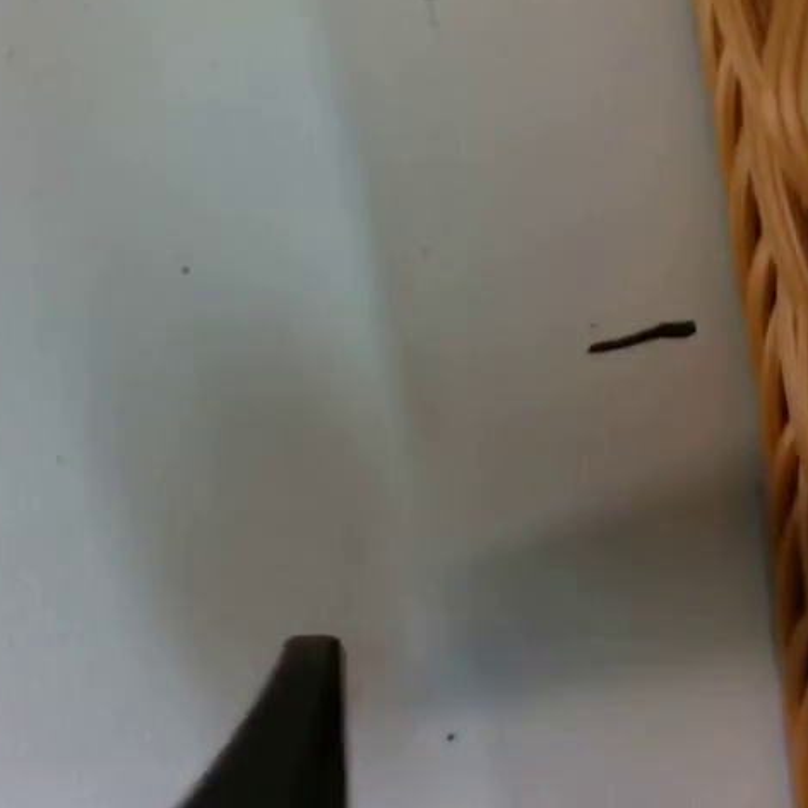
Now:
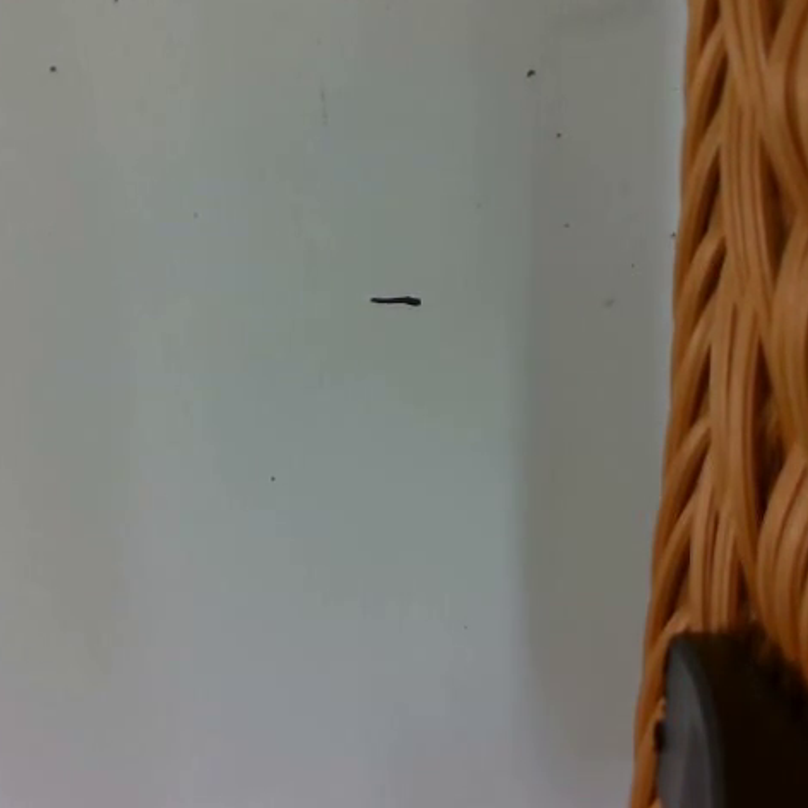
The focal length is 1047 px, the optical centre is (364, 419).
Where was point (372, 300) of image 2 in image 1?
[592, 348]
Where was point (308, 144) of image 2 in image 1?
[401, 56]
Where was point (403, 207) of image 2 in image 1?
[630, 140]
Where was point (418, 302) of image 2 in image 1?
[690, 328]
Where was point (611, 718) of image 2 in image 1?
out of view
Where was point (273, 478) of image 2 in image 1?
[454, 737]
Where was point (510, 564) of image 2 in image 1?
out of view
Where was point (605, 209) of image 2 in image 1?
out of view
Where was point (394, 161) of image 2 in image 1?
[596, 45]
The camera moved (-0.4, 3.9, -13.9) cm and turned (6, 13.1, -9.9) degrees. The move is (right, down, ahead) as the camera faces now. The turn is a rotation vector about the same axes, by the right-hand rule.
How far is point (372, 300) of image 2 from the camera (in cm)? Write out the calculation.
In image 1: (592, 348)
Lens distortion: small
Corrected for the turn = (592, 348) rotated by (-6, -13.1, 9.9) degrees = (349, 477)
Parallax in y = 477 - 300 = 177 px
Pixels from centre = 477 - 419 = 58 px
Depth = (focal length * move down - pixels from centre * move ahead) / parallax = (1047 * 3.9 - 58 * (-13.9)) / 177 = (4083.3 - (-806.2)) / 177 = 4889.5 / 177 = 27.6 cm
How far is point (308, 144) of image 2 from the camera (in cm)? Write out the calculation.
In image 1: (401, 56)
Lens distortion: small
Corrected for the turn = (401, 56) rotated by (-6, -13.1, 9.9) degrees = (215, 162)
Parallax in x = 215 - 308 = -93 px
Pixels from centre = 215 - 364 = -149 px
Depth = (focal length * move right - pixels from centre * move ahead) / parallax = (1047 * (-0.4) - (-149) * (-13.9)) / (-93) = (-418.8 - 2071.1) / (-93) = -2489.9 / (-93) = 26.8 cm
